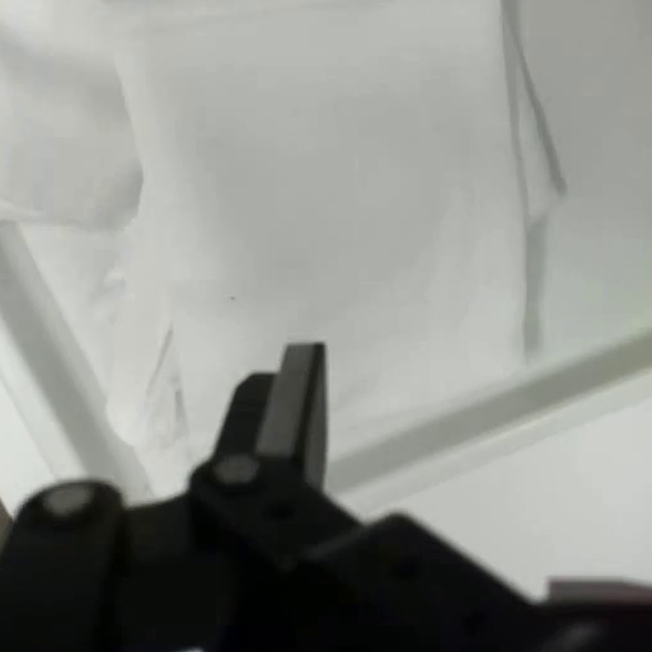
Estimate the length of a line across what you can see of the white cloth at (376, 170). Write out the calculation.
True size ≈ 15.4 cm
Edge pixels: (137, 230), (534, 132)
Size in the image = √((534 − 137)² + (230 − 132)²) = 409 px
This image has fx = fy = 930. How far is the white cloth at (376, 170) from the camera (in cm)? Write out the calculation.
Depth = focal length × true size ÷ size in the image = 930 × 15.4 ÷ 409 = 35.0 cm
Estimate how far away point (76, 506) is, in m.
0.11
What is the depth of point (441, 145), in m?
0.35
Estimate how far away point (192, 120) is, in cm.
32.1
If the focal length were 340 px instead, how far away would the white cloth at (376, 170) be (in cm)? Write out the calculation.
Depth = focal length × true size ÷ size in the image = 340 × 15.4 ÷ 409 = 12.8 cm
